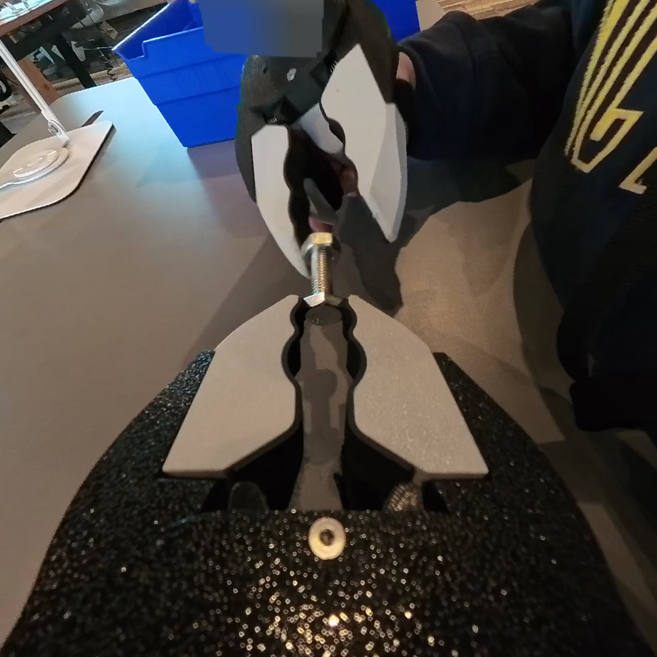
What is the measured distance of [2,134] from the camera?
1.79 metres

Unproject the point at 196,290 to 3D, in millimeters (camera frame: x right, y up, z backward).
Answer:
(-102, 29, -237)

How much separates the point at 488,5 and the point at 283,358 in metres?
3.70

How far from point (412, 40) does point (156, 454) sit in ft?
0.91

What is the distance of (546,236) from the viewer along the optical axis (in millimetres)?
171

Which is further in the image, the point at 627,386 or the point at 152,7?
the point at 152,7

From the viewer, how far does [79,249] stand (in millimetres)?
299

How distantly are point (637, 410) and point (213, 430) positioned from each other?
12.8 cm

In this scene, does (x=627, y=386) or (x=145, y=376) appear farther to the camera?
(x=145, y=376)

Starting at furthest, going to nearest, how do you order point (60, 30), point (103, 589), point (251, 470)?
point (60, 30), point (251, 470), point (103, 589)

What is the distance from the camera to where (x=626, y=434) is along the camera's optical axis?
0.14m

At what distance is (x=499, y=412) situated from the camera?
77mm

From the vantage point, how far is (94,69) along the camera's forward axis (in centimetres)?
356.7

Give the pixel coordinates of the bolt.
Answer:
[318,267]

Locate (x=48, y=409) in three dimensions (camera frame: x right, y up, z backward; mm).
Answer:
(-182, -53, -201)

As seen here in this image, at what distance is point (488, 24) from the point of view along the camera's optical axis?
21.5 cm

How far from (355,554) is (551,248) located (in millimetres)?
180

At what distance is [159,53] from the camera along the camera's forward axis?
28.8 cm
